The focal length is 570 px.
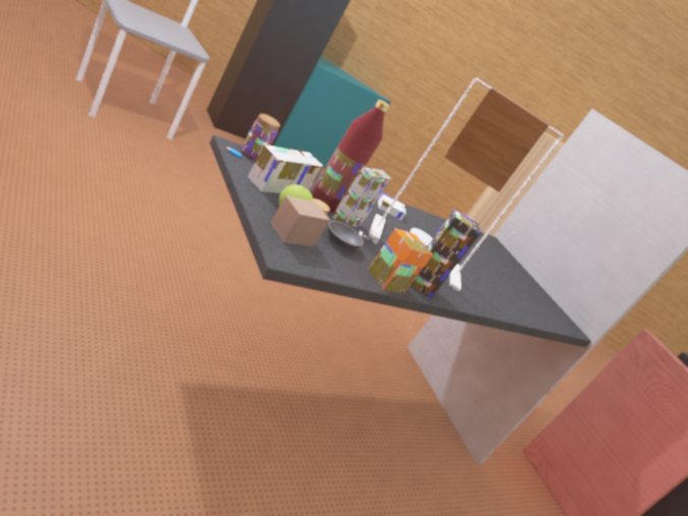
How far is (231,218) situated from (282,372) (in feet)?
3.041

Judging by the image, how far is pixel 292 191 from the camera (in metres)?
1.314

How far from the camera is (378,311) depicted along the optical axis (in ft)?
8.487

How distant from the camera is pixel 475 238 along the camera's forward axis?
132.5cm

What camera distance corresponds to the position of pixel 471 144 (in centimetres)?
144.8

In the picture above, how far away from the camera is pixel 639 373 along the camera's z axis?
1.965 metres

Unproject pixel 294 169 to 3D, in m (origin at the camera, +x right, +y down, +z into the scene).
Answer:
(-0.123, -0.220, 1.409)

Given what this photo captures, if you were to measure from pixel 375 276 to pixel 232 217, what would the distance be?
4.598ft

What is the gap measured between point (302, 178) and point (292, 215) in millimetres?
263

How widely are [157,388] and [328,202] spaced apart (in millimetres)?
696

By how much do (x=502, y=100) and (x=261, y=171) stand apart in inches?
24.45

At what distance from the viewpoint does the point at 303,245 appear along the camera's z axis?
1.271 meters

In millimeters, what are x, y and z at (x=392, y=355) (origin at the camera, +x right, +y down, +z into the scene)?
(202, 406, 2345)

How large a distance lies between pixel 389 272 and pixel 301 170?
0.359 meters

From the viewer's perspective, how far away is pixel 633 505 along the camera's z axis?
6.206 feet

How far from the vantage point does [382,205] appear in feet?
5.702

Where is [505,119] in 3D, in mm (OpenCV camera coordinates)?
(406, -349, 1412)

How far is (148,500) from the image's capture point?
1298 mm
